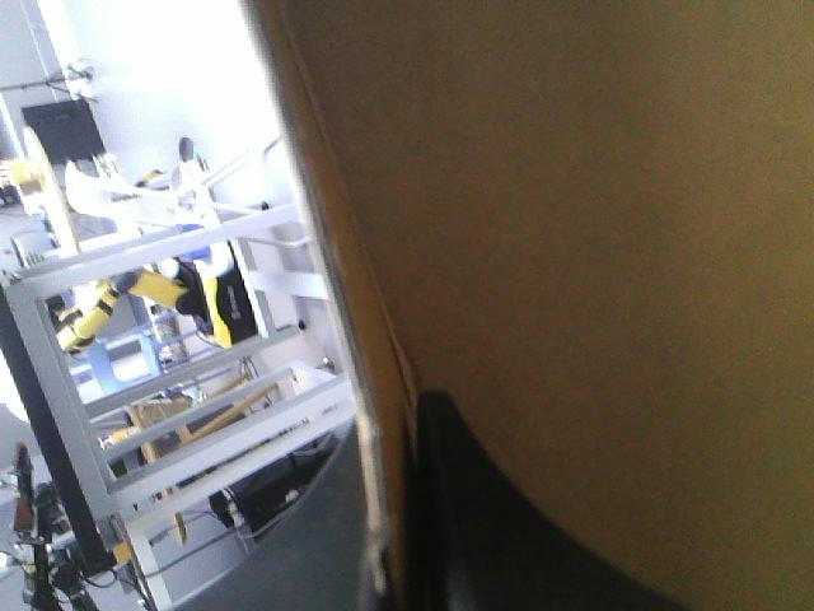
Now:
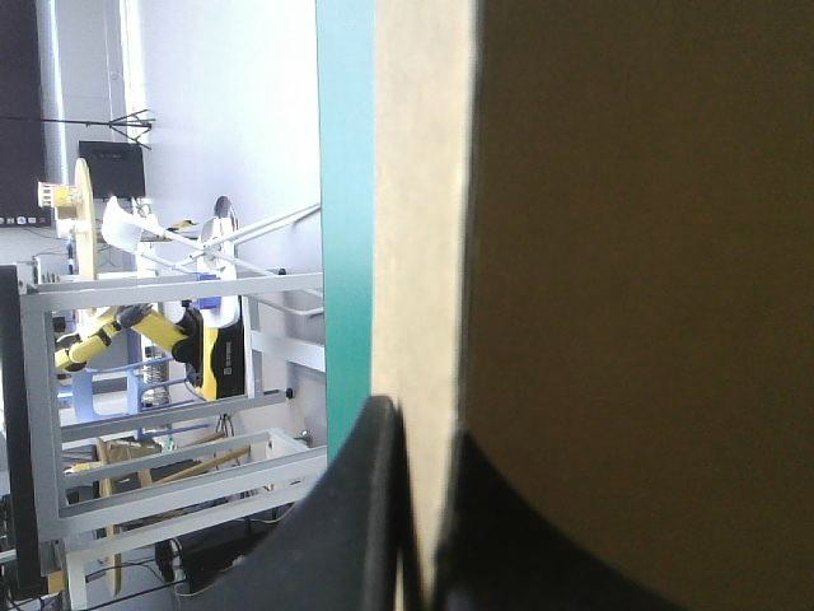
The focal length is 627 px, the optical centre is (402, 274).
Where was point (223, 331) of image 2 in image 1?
[221, 278]
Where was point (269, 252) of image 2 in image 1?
[245, 189]
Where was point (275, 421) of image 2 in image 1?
[294, 355]
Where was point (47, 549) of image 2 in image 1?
[105, 525]
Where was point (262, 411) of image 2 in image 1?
[280, 348]
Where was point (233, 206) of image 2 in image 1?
[197, 146]
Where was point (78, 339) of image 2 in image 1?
[80, 314]
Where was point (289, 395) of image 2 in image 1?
[302, 327]
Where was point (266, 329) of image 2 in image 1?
[263, 267]
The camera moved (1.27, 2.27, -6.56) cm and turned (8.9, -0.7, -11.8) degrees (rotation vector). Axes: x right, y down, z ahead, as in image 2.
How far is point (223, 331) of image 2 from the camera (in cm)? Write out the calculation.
In image 1: (221, 278)
Lens distortion: small
With the camera's turn undone = (221, 278) rotated by (-8.9, 0.7, 11.8) degrees = (221, 339)
Shift in y = 339 − 331 = 8 px, too small to triangulate
Estimated depth ≈ 287.0 cm
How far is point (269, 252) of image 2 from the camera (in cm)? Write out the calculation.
In image 1: (245, 189)
Lens distortion: small
With the camera's turn undone = (245, 189) rotated by (-8.9, 0.7, 11.8) degrees = (265, 257)
Shift in y = 257 − 252 = 5 px, too small to triangulate
Estimated depth ≈ 295.5 cm
